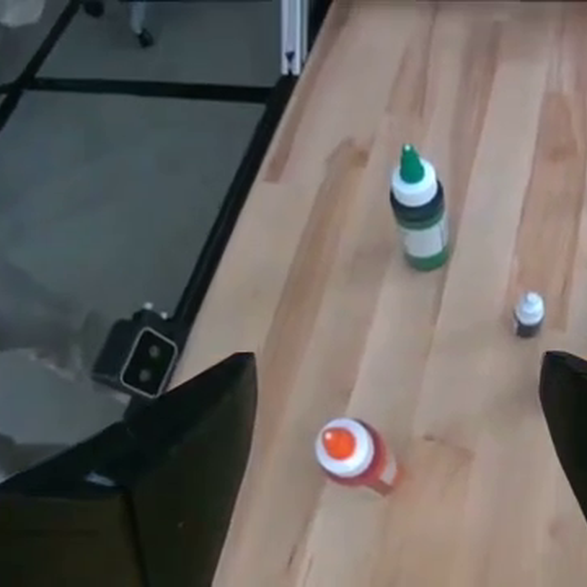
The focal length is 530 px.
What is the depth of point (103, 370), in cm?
35.7
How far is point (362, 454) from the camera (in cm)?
25.9
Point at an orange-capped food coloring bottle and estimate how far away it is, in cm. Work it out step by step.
Location: (354, 457)
Endpoints: (335, 481), (378, 438)
Span in pixels = sqrt((378 - 335)^2 + (481 - 438)^2) = 61 px
Physical span ≈ 3.1 cm
Depth = focal length * physical span / span in pixels = 530 * 3.1 / 61 = 26.9 cm
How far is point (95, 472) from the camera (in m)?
0.060
